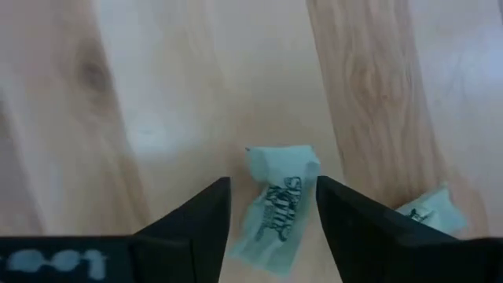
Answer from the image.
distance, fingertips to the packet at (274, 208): 0.009 metres
